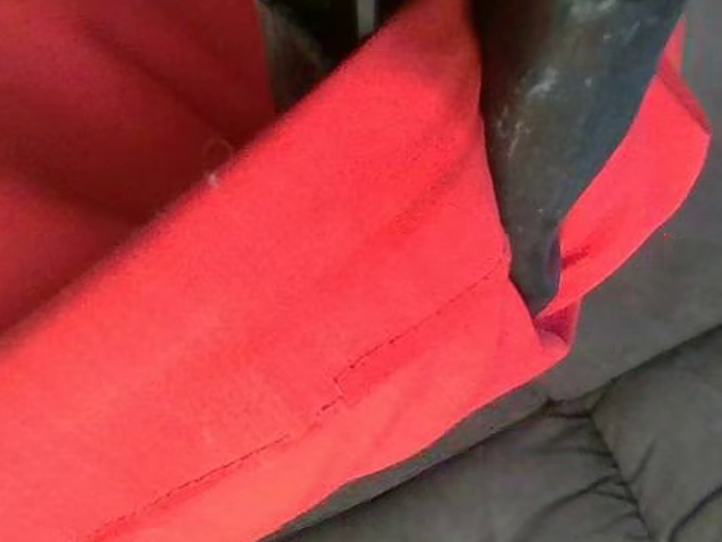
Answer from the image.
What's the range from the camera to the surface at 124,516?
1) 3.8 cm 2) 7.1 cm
2)
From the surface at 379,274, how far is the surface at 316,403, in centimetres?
1.7 cm
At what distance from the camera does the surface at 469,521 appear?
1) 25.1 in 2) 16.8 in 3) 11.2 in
1)
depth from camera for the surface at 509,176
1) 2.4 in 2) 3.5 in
1)
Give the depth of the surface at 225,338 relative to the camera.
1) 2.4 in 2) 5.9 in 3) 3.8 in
1)
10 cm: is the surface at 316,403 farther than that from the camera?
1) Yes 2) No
2)
